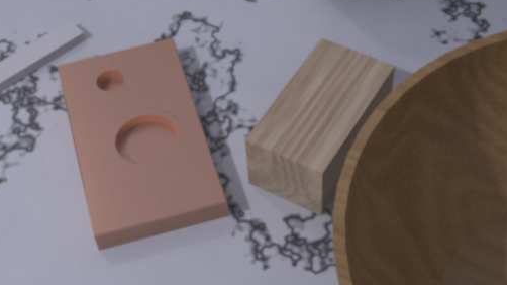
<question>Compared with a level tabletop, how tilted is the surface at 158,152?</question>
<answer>0°.</answer>
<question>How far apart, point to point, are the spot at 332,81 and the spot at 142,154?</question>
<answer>78 mm.</answer>
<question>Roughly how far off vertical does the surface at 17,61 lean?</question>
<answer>90°.</answer>
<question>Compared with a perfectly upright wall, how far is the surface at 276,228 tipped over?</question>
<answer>90°.</answer>
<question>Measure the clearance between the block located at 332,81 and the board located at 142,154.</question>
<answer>11 mm.</answer>
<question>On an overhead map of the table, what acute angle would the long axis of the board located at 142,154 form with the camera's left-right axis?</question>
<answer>74°.</answer>
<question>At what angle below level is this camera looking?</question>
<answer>51°.</answer>
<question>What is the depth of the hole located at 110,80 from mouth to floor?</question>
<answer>5 mm.</answer>
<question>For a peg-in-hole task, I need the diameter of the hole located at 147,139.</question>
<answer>25 mm.</answer>
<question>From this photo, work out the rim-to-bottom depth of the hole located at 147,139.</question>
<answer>4 mm.</answer>
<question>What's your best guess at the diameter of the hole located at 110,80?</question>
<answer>12 mm.</answer>
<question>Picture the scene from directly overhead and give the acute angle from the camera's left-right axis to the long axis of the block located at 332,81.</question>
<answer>59°.</answer>
